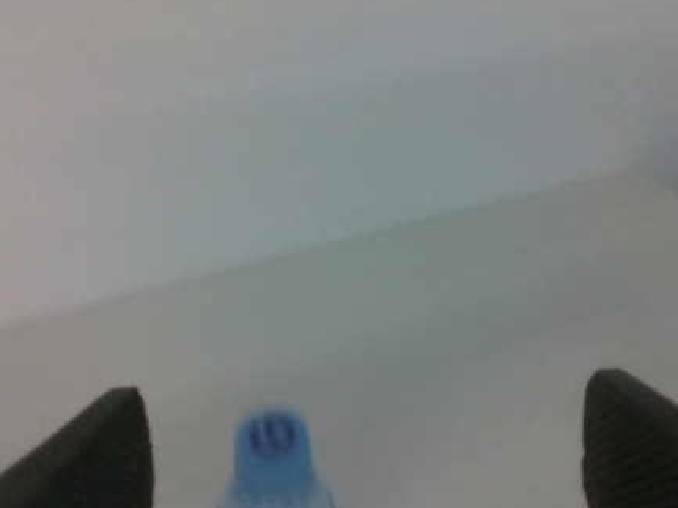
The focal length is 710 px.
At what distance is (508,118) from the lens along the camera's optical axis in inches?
29.41

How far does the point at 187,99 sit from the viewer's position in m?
0.578

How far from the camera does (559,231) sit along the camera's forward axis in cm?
78.4

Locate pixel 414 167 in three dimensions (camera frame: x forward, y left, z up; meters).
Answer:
(0.721, -0.077, 0.088)

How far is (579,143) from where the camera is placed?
2.675 ft

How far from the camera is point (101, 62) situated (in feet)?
1.744

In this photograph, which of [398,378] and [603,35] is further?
[603,35]

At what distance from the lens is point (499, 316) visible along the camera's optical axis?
0.658 m

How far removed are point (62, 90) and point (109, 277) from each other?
17.2 centimetres

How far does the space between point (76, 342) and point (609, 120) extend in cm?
61.8

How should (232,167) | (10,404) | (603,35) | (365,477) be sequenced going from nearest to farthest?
1. (365,477)
2. (10,404)
3. (232,167)
4. (603,35)

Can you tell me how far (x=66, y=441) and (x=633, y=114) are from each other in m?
0.850

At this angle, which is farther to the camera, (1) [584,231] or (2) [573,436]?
(1) [584,231]

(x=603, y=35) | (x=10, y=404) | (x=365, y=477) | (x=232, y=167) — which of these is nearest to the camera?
(x=365, y=477)

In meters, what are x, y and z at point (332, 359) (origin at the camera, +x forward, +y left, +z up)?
(0.610, 0.005, -0.090)

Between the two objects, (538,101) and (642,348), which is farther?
(538,101)

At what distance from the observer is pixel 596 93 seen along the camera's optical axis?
31.02 inches

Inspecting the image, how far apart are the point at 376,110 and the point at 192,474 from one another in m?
0.360

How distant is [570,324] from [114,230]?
411 mm

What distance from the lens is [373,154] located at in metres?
0.690

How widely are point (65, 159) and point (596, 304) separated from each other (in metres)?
0.485

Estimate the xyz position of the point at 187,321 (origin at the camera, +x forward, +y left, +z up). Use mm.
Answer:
(646, 136, -61)

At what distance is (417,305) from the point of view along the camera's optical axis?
67.1 centimetres
